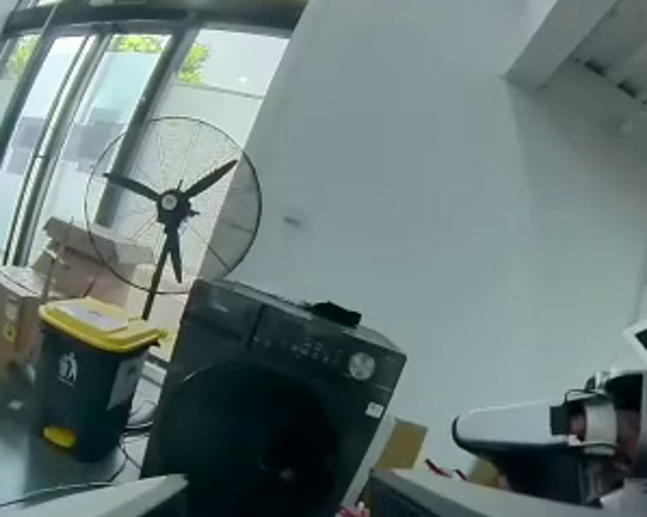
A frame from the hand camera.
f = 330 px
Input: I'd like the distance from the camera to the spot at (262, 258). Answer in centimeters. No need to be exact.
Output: 165 cm.
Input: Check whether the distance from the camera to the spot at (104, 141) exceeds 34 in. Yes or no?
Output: Yes.
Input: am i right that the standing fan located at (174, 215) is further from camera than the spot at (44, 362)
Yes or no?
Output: Yes.
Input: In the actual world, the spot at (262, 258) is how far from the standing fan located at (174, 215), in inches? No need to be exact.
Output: 19 in.
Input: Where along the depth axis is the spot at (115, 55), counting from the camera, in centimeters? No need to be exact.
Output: 227 cm.
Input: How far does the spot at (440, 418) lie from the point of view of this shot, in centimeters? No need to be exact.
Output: 151 cm.
